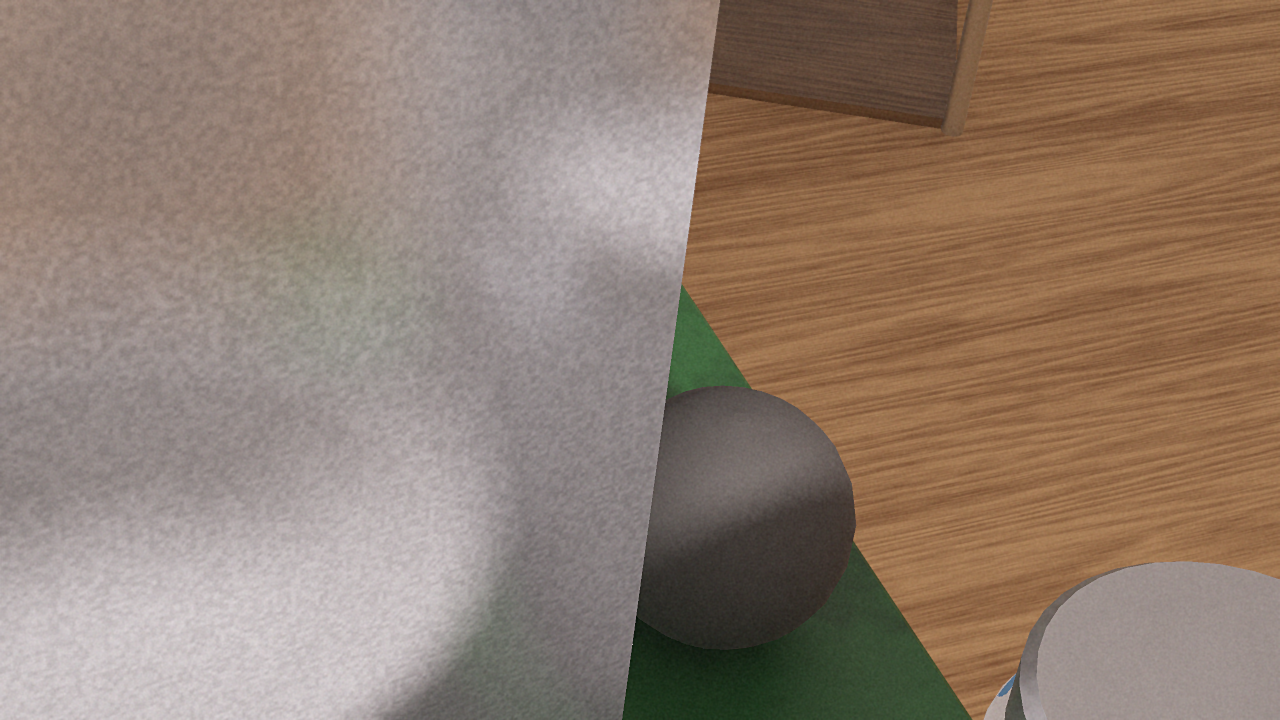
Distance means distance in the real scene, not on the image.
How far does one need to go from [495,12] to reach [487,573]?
94 millimetres

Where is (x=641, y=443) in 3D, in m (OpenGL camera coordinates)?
(0.000, -0.012, -0.309)

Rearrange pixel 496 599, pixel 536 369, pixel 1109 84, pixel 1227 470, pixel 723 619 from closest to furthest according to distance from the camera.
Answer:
1. pixel 536 369
2. pixel 496 599
3. pixel 723 619
4. pixel 1227 470
5. pixel 1109 84

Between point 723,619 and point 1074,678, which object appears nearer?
point 1074,678

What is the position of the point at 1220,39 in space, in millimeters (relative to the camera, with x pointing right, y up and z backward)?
(596, 329, -2172)

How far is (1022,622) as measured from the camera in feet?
4.861

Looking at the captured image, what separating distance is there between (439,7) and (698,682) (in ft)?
0.746

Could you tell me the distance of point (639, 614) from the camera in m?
0.433

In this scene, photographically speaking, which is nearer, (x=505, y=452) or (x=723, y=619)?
(x=505, y=452)

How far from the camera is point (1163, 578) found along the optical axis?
1.028 ft

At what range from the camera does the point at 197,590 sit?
11.03 inches

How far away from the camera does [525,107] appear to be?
0.260m

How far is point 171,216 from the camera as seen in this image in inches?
9.53

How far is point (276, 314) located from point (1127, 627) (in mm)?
131

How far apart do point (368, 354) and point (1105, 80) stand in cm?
189.8

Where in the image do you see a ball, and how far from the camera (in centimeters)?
(742, 520), 41.4 centimeters

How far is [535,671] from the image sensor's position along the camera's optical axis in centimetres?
32.9

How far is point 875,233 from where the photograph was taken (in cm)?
183.8
